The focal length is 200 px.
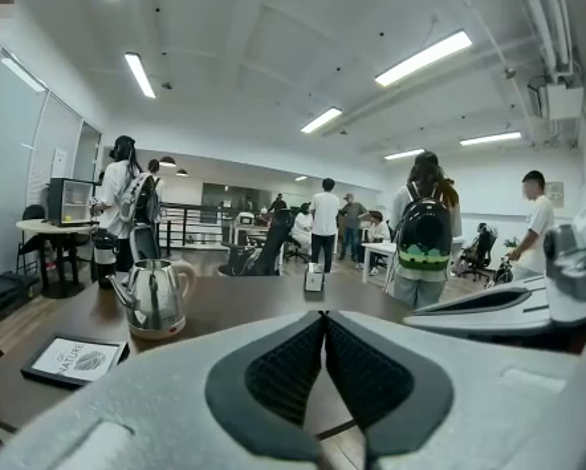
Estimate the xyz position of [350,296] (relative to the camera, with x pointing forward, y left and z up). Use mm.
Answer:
(826, -242, -270)

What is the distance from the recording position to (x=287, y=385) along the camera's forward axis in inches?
3.08

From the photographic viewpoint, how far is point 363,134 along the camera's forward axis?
479.9 centimetres

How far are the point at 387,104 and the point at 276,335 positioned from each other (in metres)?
4.623

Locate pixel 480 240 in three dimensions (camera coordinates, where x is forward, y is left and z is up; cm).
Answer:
(338.5, -420.0, -23.8)

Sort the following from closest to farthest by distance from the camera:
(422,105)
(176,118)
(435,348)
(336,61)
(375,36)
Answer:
(435,348)
(375,36)
(336,61)
(422,105)
(176,118)

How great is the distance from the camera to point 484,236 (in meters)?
3.319

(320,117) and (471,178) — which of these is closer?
(320,117)

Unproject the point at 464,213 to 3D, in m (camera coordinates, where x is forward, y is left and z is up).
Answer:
(4.065, -4.441, 0.490)

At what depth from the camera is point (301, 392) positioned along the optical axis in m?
0.087

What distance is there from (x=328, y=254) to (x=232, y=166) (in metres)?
3.386

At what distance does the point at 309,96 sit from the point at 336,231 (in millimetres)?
2988

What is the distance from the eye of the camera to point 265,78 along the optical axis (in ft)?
10.940

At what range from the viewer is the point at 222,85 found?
3.592 metres

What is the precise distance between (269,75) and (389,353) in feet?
14.637

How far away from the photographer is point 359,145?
548.2cm

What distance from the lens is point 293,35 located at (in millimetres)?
2214

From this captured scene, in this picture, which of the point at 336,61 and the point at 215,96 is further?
the point at 215,96

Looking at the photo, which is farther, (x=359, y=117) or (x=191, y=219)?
(x=191, y=219)

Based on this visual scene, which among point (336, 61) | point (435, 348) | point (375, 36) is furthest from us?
point (336, 61)

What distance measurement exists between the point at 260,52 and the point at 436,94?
10.932 feet

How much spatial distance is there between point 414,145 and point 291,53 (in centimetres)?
401.7

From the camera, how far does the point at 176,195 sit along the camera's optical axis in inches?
181.58
